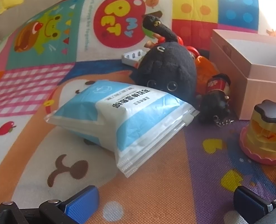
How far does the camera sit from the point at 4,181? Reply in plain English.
In camera coordinates, the point at 4,181 has a depth of 7 inches.

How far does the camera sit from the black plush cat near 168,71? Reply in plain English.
In camera coordinates, the black plush cat near 168,71 has a depth of 8 inches.

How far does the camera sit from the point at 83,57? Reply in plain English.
In camera coordinates, the point at 83,57 has a depth of 17 inches.

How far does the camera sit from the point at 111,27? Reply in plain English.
In camera coordinates, the point at 111,27 has a depth of 17 inches.

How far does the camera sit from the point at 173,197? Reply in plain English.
In camera coordinates, the point at 173,197 has a depth of 6 inches.

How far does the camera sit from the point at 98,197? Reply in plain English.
In camera coordinates, the point at 98,197 has a depth of 6 inches.

